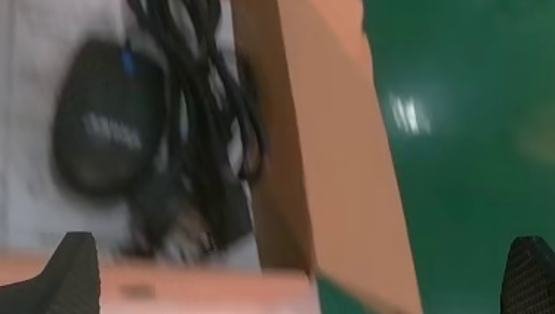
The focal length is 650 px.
1. Is the surface at <170, 11> set back farther from the camera than the surface at <123, 224>? (Y/N)
Y
2. The surface at <296, 65> is how far from the surface at <388, 294>? I need it in m. Tell me briefly.
The surface at <388, 294> and the surface at <296, 65> are 0.150m apart.
3. Tell which is farther away: the surface at <296, 65> or the surface at <120, 176>. Answer in a sentence.
Of the surface at <296, 65> and the surface at <120, 176>, the one with the larger depth is the surface at <296, 65>.
4. Give me the direct distance from the surface at <218, 160> to the surface at <123, 224>. I need it in m. Answer in a sentence.
Measured in 3D, the distance from the surface at <218, 160> to the surface at <123, 224> is 0.072m.
5. How far away does the surface at <218, 160> sit from the point where this was shot? I need it in m. Answer in a sentence.
The range from the camera to the surface at <218, 160> is 0.383m.
6. the depth at the surface at <388, 294>? I need it in m. Answer in a sentence.
Along the camera's viewing axis, the surface at <388, 294> is 0.390m out.
7. Depth estimate for the surface at <21, 162>, please. I need it in m. Answer in a sentence.
Seen from the camera, the surface at <21, 162> lies at a depth of 0.329m.
